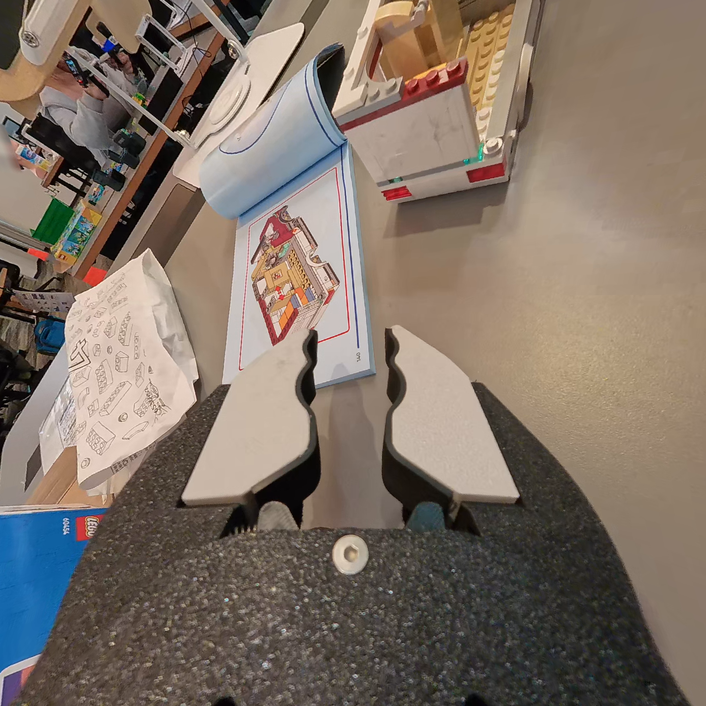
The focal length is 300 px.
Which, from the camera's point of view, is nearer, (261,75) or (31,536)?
(31,536)

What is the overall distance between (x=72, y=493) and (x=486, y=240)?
1.406 ft

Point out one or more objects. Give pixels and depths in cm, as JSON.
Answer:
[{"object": "tabletop", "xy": [553, 305], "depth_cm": 12.4}, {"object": "blue box", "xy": [35, 565], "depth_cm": 19.4}, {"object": "open instruction booklet", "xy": [302, 282], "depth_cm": 21.0}]

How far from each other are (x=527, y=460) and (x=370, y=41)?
0.185 meters

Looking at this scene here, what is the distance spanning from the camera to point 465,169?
0.470ft

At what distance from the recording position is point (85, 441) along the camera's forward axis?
0.233m

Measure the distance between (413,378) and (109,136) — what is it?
210.5 cm

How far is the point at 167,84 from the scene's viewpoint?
1205 mm

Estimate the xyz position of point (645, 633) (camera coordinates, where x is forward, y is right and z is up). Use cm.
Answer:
(4.5, 4.4, -4.2)

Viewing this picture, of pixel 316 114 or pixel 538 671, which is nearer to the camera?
pixel 538 671

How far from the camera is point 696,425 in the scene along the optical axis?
0.305 feet

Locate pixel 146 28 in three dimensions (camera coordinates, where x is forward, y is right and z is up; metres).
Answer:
(1.245, -0.869, 1.364)

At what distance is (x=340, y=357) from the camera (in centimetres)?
17.2

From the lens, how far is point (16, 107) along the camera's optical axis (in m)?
2.608

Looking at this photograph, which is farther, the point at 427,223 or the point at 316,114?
the point at 316,114

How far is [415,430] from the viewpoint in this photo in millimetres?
77

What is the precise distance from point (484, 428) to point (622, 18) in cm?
21.8

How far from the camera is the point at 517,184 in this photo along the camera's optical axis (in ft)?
0.488
